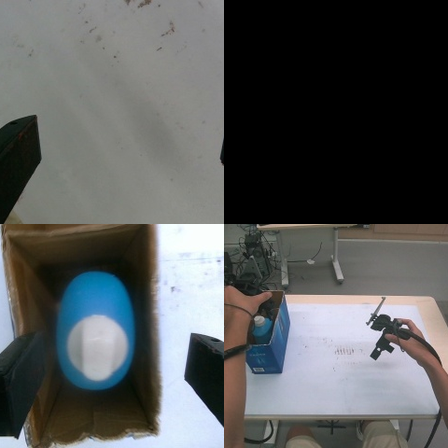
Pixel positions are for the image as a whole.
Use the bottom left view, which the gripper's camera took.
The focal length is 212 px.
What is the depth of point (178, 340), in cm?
31.9
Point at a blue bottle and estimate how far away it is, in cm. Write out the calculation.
Pixel: (96, 306)
Opposite edges: (95, 271), (95, 389)
Size in the image = 389 − 271 = 118 px
Real size ≈ 8.9 cm
Depth = focal length × real size / size in the image = 212 × 8.9 / 118 = 16.0 cm
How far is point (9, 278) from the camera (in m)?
0.137
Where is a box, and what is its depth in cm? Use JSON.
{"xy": [28, 277], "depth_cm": 17.9}
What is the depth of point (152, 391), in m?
0.152
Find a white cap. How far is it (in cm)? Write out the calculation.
Pixel: (96, 347)
Opposite edges: (76, 325), (118, 367)
Size in the image = √((118 − 76)² + (367 − 325)²) = 59 px
Real size ≈ 3.9 cm
Depth = focal length × real size / size in the image = 212 × 3.9 / 59 = 14.0 cm
